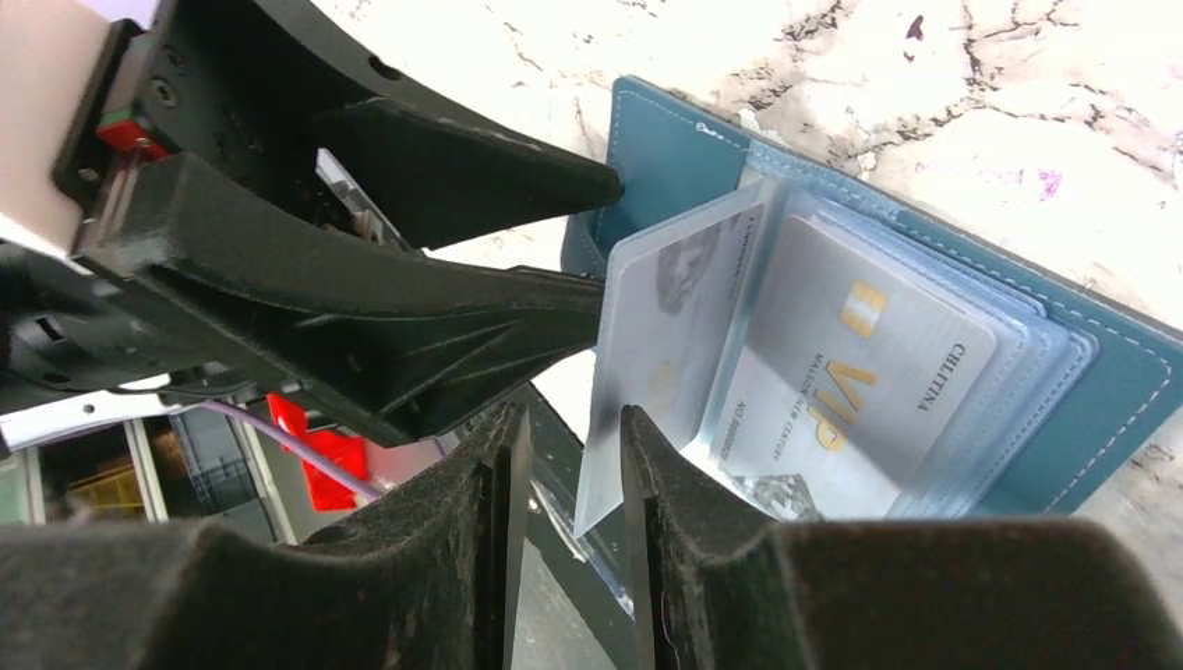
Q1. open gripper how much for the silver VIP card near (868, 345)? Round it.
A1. around 0.05 m

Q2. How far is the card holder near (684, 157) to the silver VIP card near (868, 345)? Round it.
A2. around 0.08 m

